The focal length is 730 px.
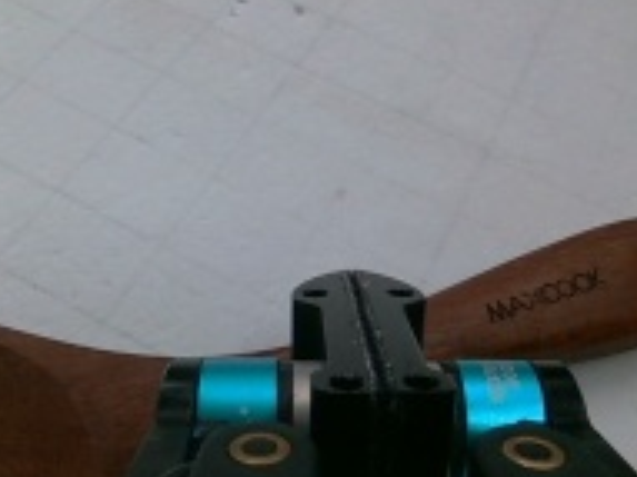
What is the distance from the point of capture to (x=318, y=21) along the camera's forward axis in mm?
183

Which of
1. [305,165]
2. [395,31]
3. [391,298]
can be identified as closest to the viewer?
[391,298]

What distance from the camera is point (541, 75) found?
186 millimetres

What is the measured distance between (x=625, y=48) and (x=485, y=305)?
0.363 ft

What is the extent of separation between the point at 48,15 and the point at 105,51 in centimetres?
1.7

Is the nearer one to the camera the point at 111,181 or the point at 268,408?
the point at 268,408

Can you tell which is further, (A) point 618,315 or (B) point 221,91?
(B) point 221,91

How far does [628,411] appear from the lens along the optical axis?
13.5cm

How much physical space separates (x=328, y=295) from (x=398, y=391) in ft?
0.085

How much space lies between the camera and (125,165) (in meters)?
0.147

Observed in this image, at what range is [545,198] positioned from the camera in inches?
6.38

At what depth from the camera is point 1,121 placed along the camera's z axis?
14.8 cm

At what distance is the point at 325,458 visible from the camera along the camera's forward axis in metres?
0.075

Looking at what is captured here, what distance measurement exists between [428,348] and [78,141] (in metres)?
0.083

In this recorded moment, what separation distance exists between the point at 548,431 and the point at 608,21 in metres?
0.165

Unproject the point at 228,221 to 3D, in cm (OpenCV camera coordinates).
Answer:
(-1.8, -0.3, 14.3)

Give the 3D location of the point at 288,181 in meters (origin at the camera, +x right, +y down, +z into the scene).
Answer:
(-0.006, -0.011, 0.152)

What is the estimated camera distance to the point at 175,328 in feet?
0.418

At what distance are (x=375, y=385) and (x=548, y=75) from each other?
0.133m

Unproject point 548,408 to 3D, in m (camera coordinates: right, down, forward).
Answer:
(0.024, 0.018, 0.076)

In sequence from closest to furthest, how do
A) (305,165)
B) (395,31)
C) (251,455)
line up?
(251,455) < (305,165) < (395,31)

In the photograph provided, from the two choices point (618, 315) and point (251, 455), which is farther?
point (618, 315)

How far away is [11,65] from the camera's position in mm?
157
